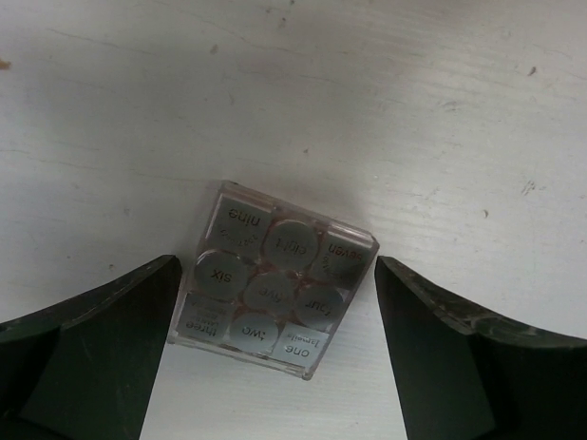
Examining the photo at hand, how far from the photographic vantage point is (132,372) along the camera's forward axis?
4.25 inches

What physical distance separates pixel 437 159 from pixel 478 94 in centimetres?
2.7

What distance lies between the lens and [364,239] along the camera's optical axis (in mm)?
146

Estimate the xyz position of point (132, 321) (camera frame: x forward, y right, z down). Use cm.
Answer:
(10.8, -4.7, 3.0)

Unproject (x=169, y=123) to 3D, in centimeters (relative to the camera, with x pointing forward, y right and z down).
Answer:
(13.1, -4.4, -3.4)

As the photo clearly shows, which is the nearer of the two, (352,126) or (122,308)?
(122,308)

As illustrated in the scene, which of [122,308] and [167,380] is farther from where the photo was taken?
[167,380]

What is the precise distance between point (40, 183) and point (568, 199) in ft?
0.69

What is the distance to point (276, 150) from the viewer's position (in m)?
0.14

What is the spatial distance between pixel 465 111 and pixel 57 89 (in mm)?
145

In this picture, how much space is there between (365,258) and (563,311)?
0.361 ft

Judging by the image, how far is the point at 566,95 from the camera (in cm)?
14.1

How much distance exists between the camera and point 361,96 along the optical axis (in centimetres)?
13.4

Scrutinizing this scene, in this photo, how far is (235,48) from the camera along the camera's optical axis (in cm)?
12.5

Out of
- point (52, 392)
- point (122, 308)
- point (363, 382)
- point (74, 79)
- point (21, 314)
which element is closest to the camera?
point (52, 392)

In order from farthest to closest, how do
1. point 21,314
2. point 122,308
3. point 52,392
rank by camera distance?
point 21,314 > point 122,308 > point 52,392

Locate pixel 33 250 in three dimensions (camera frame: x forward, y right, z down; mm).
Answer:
(142, -101, 12)

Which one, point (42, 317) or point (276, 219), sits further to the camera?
point (276, 219)

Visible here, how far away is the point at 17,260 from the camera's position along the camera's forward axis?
0.470ft

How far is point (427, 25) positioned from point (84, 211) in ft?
0.46

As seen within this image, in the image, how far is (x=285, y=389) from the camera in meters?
0.18

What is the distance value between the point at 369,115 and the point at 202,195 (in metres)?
0.07

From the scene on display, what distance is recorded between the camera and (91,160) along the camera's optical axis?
133mm
